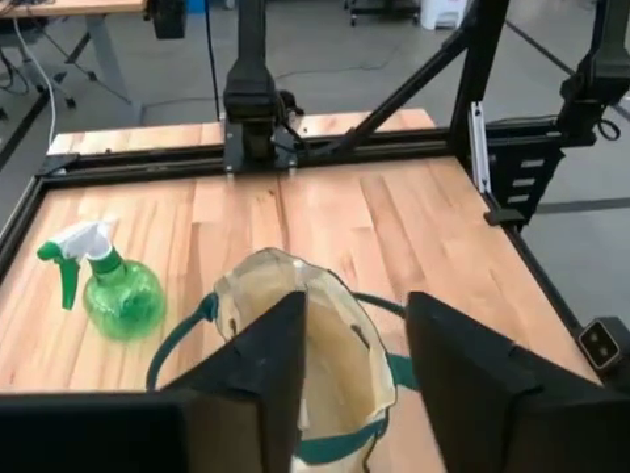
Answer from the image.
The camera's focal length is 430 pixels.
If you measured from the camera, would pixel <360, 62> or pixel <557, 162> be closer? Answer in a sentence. In this photo, of pixel <360, 62> and pixel <557, 162>, the one closer to the camera is pixel <557, 162>.
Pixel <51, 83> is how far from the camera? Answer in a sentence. The range from the camera to pixel <51, 83> is 8.6 feet.
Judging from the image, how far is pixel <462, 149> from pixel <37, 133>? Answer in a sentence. The distance separating pixel <462, 149> and pixel <37, 133> is roughly 8.2 feet.
